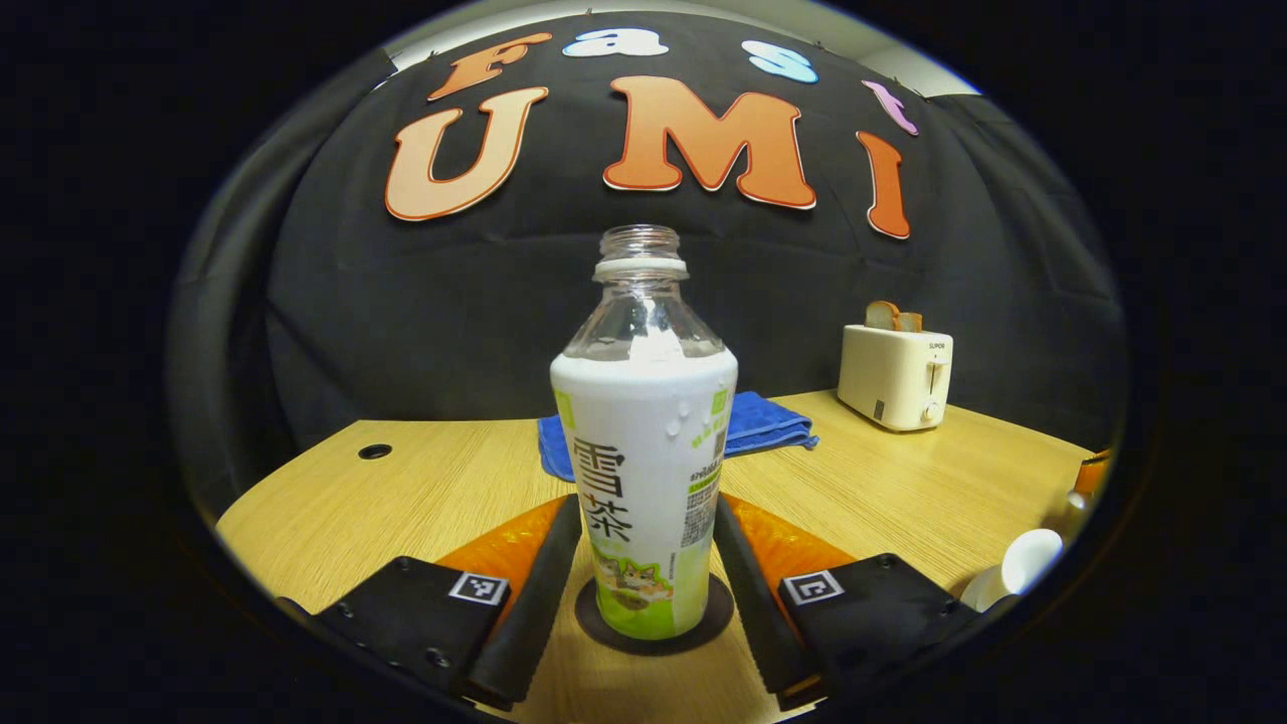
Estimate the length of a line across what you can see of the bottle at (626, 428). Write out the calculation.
Actual size ~ 3.3 cm
Opposite edges: (561, 420), (724, 442)
Size in the image = sqrt((724 - 561)**2 + (442 - 420)**2) = 164 px
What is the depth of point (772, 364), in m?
0.290
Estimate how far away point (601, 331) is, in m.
0.059
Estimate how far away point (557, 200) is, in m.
0.228
